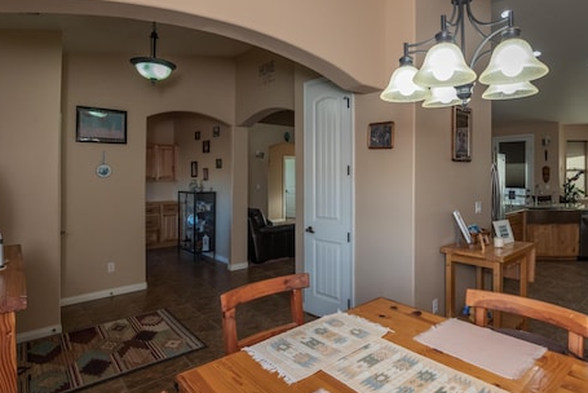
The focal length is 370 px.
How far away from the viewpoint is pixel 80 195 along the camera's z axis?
465 cm

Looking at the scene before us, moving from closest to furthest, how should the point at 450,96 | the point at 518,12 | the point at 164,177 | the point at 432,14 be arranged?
the point at 450,96 → the point at 432,14 → the point at 518,12 → the point at 164,177

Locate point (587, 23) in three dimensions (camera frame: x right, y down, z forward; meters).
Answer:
(3.32, -1.95, 3.90)

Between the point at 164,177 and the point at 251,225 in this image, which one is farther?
the point at 164,177

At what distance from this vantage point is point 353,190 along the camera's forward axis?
336 cm

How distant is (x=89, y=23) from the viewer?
12.7 ft

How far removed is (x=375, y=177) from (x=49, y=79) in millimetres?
3048

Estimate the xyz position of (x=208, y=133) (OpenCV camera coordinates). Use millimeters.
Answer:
(-1529, -1135, 7121)

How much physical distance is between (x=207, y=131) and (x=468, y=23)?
4989 millimetres

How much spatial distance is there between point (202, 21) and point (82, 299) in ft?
12.2

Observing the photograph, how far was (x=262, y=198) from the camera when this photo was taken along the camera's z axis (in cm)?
849

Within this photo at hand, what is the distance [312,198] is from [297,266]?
82cm

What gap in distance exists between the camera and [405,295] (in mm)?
2913

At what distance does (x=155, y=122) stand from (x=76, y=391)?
630 centimetres

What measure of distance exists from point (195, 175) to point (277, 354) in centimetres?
659

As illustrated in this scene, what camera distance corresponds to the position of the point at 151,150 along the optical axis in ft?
25.8

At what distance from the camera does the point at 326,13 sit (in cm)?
281

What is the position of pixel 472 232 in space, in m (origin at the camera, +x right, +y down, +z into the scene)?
(1.63, 0.32, 3.14)

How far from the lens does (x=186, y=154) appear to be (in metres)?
7.91

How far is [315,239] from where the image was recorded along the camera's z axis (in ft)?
12.4

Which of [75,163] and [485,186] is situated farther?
[75,163]

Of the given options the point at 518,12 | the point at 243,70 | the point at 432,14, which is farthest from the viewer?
the point at 243,70

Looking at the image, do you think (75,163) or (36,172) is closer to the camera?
(36,172)
